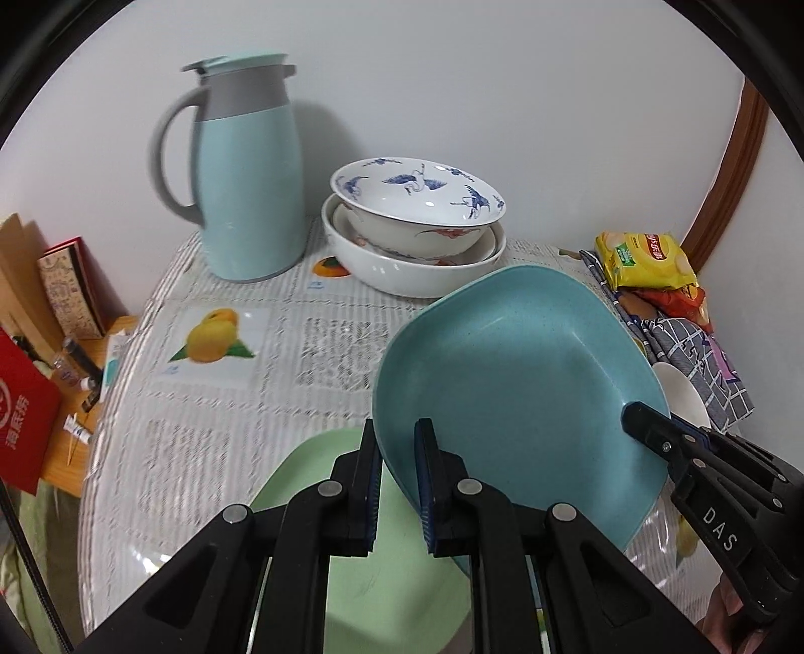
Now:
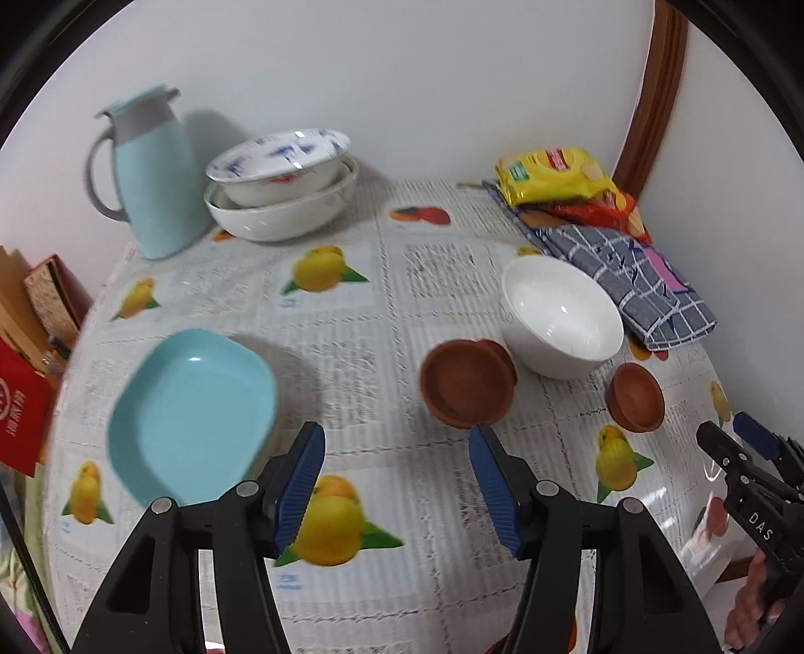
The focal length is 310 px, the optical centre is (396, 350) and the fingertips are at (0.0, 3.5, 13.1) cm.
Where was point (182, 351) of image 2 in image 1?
[326, 452]
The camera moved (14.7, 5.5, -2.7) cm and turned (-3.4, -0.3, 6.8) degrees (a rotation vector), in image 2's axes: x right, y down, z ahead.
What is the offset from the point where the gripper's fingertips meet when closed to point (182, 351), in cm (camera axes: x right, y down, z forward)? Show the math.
Same point in image 1: (326, 452)
Lens distortion: too large to triangulate
Estimated depth ≈ 21.6 cm
Right of the camera ≈ -18.1 cm
Down from the camera ≈ 0.1 cm
From the fingertips = (right, down, depth) - fingertips = (-18.1, 0.1, 21.6) - (0.0, 3.5, 13.1) = (-18.1, -3.4, 8.5) cm
If I closed now, would that point be between the fingertips? no
